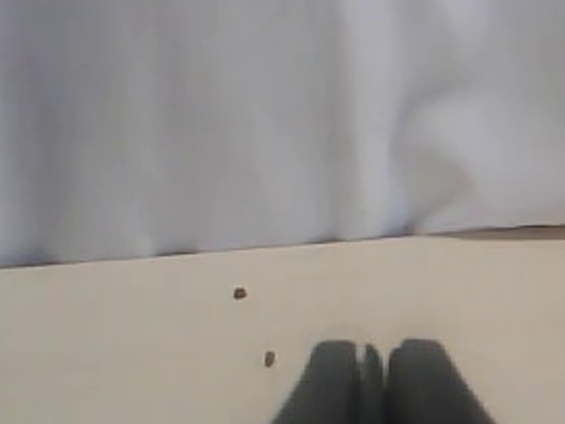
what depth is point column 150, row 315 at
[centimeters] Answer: Around 56.5 centimeters
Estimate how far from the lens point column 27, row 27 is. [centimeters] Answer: Around 57.6 centimeters
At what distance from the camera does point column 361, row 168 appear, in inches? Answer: Around 24.0 inches
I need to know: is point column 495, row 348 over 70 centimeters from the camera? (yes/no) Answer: No
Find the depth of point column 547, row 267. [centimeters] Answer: Around 58.5 centimeters
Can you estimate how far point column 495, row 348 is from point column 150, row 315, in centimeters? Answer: Around 18.8 centimeters
